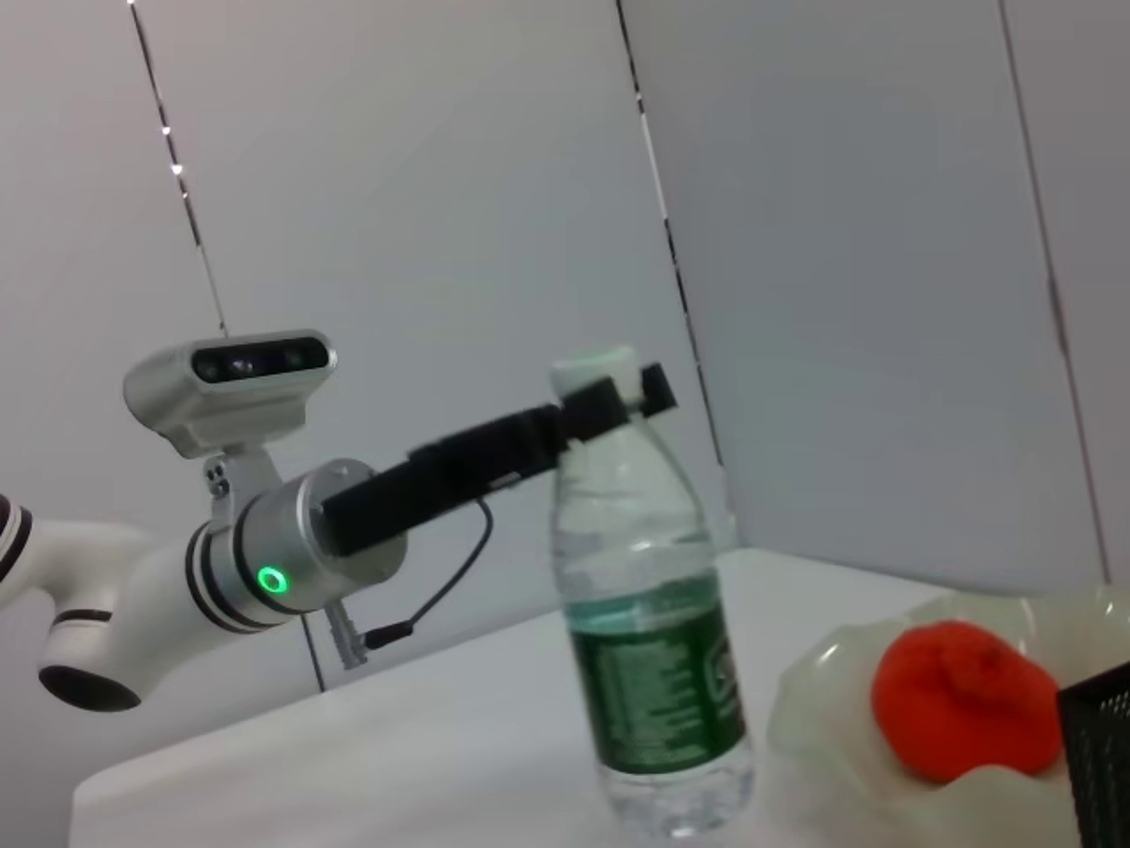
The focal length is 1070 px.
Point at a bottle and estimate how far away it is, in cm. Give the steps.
Location: (632, 552)
Edge pixels: (565, 613), (716, 578)
Apparent size = √((716 − 565)² + (613 − 578)²) = 155 px
Physical size ≈ 6.2 cm
Depth = focal length × physical size / apparent size = 1070 × 6.2 / 155 = 42.8 cm
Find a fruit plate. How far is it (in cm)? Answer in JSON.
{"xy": [841, 787], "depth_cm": 43.8}
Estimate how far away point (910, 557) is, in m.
0.811
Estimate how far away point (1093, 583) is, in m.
0.662
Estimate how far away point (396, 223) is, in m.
0.888
